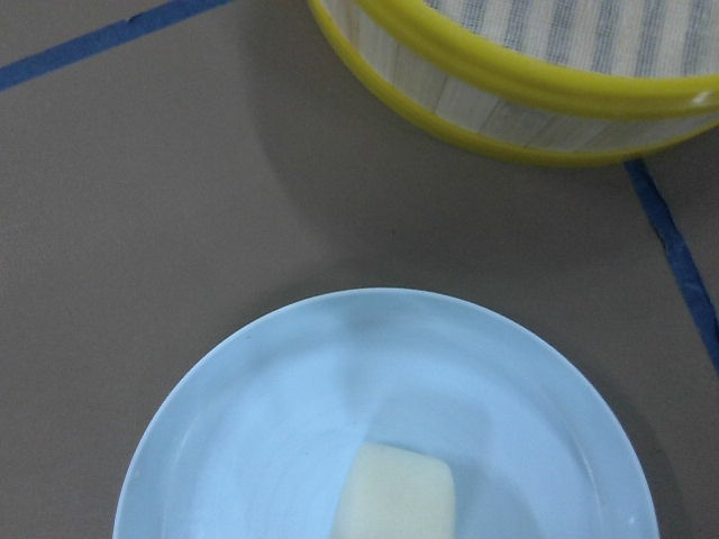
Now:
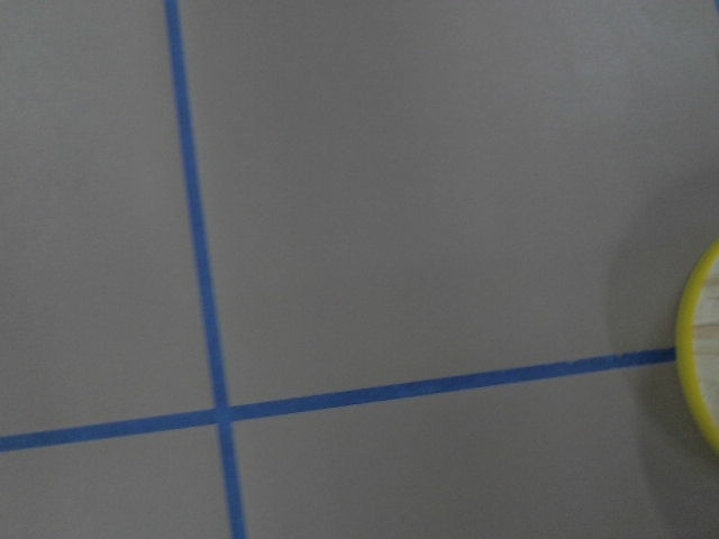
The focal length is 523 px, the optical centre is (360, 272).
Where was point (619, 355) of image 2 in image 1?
out of view
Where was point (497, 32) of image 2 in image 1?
out of view
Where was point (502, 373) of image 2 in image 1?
[17, 66]
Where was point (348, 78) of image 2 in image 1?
out of view
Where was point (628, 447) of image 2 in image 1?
[244, 131]
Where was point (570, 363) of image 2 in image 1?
[123, 23]
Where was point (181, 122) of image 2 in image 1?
out of view
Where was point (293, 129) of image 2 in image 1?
out of view
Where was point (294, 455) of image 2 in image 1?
out of view
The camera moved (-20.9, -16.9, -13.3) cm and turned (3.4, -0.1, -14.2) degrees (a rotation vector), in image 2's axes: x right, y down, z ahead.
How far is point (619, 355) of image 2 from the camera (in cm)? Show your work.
Same point in image 1: out of view, so can't triangulate
Depth by eye ≈ 35.1 cm
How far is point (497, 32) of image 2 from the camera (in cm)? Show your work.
Same point in image 1: out of view, so can't triangulate
Depth by eye ≈ 37.8 cm
